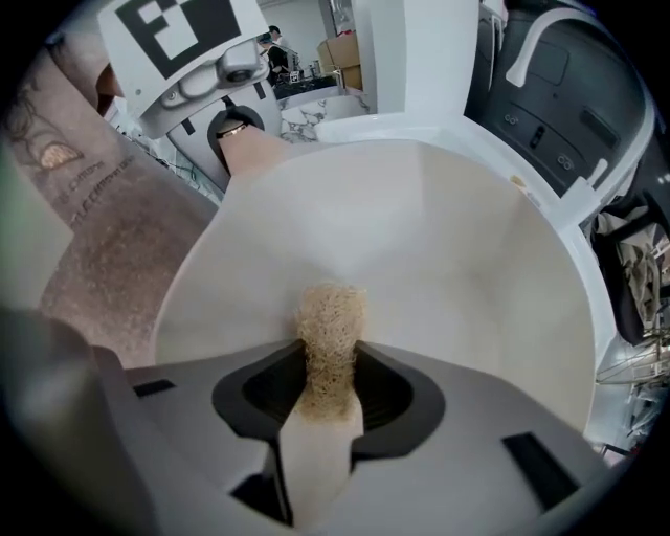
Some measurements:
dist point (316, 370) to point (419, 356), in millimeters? About 101 millimeters, straight-line.
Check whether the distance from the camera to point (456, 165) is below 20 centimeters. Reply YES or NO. YES
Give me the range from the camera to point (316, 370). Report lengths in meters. I'd estimate 0.088 meters.
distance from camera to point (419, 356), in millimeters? Point (419, 356) sits about 126 millimeters away.
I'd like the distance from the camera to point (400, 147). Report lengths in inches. I'd estimate 4.4 inches.
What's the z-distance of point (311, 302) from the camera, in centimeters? I'd say 9.9 centimeters.
